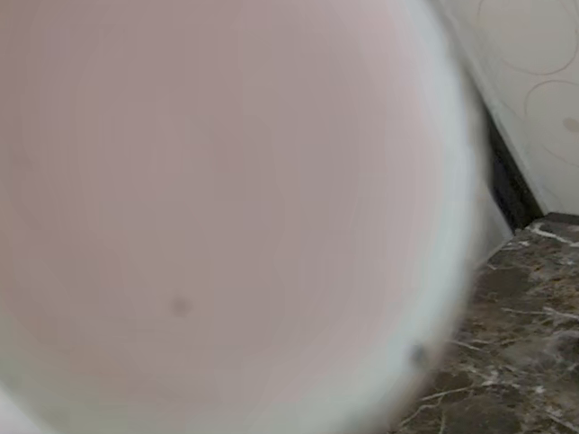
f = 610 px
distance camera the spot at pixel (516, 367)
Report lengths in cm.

64.9 cm

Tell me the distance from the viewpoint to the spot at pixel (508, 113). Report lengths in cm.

82.0 cm

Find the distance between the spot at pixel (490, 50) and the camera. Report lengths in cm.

77.6 cm

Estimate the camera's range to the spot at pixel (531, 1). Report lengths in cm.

69.6 cm

